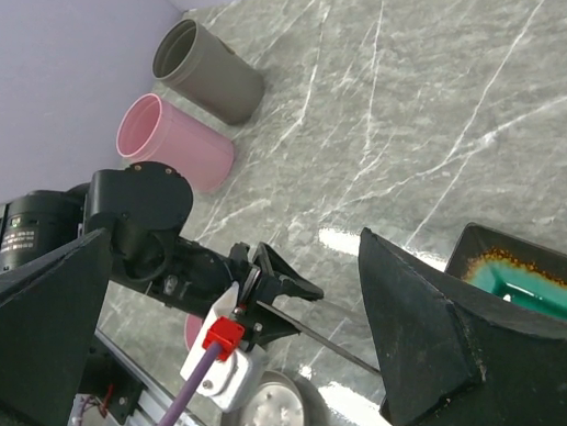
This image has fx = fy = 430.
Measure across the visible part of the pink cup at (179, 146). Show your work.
True size ~ 18.6 cm
Edge pixels: (123, 118), (229, 171)
Size in pixels = sqrt((229 - 123)**2 + (171 - 118)**2) = 119 px
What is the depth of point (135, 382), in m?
0.670
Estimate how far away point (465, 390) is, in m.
0.074
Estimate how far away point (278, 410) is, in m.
0.497
